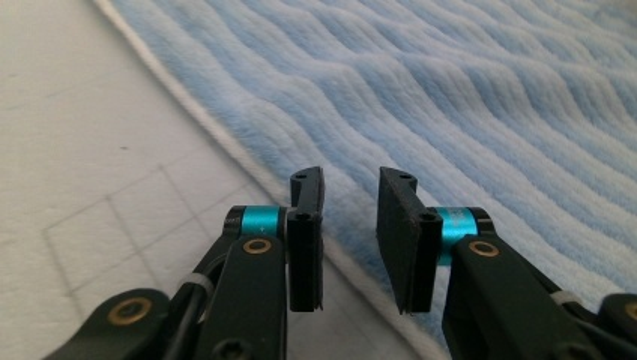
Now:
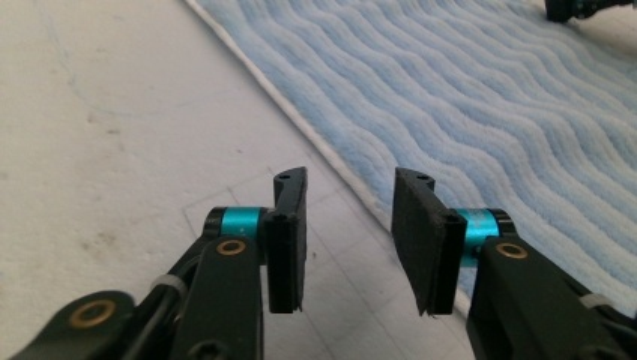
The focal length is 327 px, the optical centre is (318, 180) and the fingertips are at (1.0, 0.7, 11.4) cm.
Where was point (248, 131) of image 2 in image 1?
[134, 121]
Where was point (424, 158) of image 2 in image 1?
[343, 133]
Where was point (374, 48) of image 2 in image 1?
[291, 4]
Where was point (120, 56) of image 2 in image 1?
out of view
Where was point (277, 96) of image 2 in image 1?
[161, 74]
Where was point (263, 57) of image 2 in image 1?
[150, 26]
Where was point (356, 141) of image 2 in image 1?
[257, 119]
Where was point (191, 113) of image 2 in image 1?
[62, 104]
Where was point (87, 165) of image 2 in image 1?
out of view
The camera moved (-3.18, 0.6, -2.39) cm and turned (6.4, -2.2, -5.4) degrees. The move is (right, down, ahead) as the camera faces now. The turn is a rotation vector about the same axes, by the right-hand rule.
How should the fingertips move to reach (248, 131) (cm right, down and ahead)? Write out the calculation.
In image 1: (134, 121)
Lens distortion: small
Without the rotation = (134, 121) rotated by (-6.4, 2.2, 5.4) degrees = (157, 143)
Parallax in x = 157 - 248 = -91 px
Pixels from centre = 157 - 318 = -161 px
Depth = (focal length * move right - pixels from centre * move ahead) / parallax = (327 * (-3.18) - (-161) * (-2.39)) / (-91) = (-1039.86 - 384.79) / (-91) = -1424.65 / (-91) = 15.7 cm
Right of the camera = (x - centre x) * depth / focal length = (248 - 318) * 15.7 / 327 = -3.4 cm
Down from the camera = (y - centre y) * depth / focal length = (131 - 180) * 15.7 / 327 = -2.4 cm
From the fingertips = (right, down, depth) - fingertips = (-3.4, -2.4, 15.7) - (1.0, 0.7, 11.4) = (-4.4, -3.1, 4.3) cm
Would closing now pinch that exact spot? no
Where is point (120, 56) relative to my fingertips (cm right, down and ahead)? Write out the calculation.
In image 1: out of view, so can't triangulate
Depth by eye: about 17.8 cm
Right of the camera = (x - centre x) * depth / focal length = (120 - 318) * 17.8 / 327 = -10.8 cm
Down from the camera = (y - centre y) * depth / focal length = (56 - 180) * 17.8 / 327 = -6.7 cm
From the fingertips = (right, down, depth) - fingertips = (-10.8, -6.7, 17.8) - (1.0, 0.7, 11.4) = (-11.8, -7.4, 6.4) cm
Would closing now pinch that exact spot? no
